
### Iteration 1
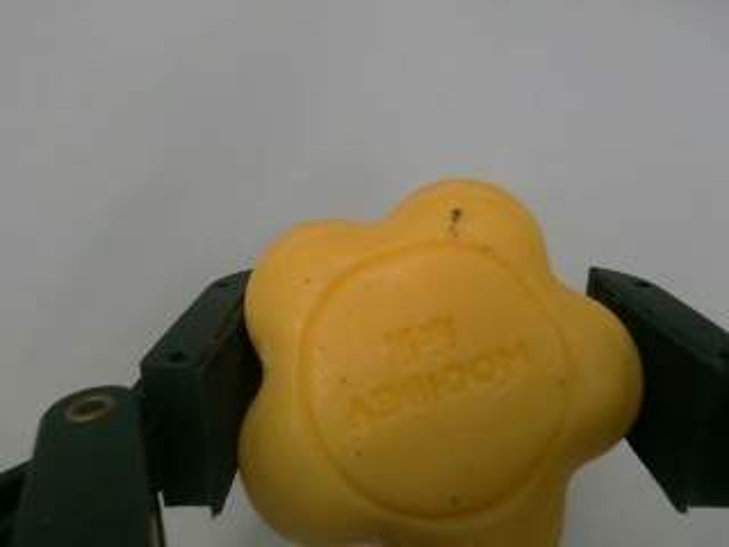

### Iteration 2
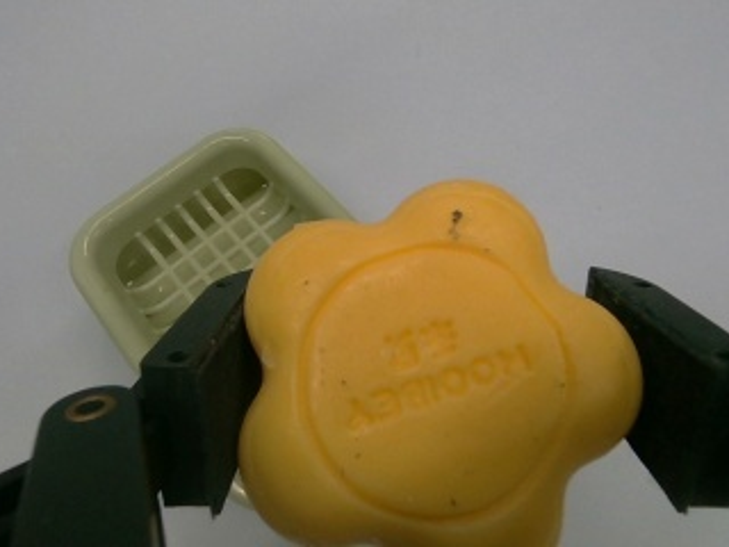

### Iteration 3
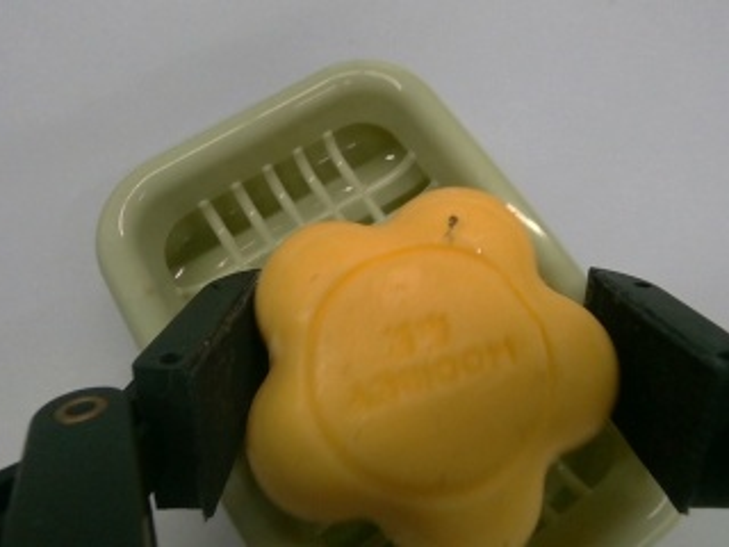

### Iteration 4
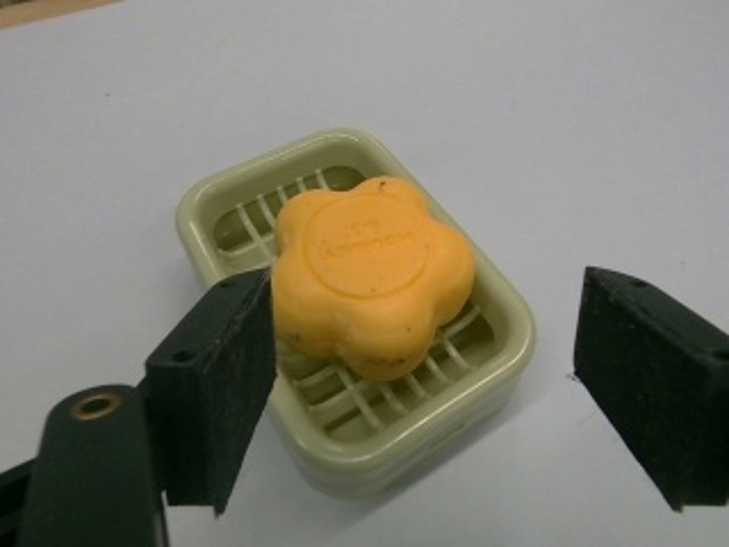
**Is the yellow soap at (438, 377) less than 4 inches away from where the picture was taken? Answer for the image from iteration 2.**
Yes

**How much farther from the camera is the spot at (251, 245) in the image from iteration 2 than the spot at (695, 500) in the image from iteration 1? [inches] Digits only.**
4.6

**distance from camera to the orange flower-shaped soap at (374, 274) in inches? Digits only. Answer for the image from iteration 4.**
5.5

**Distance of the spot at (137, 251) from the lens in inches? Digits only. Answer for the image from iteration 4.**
8.2

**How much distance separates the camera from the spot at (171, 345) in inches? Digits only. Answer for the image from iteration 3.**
2.7

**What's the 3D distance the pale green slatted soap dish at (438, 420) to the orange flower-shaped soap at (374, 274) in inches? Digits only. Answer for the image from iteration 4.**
1.8

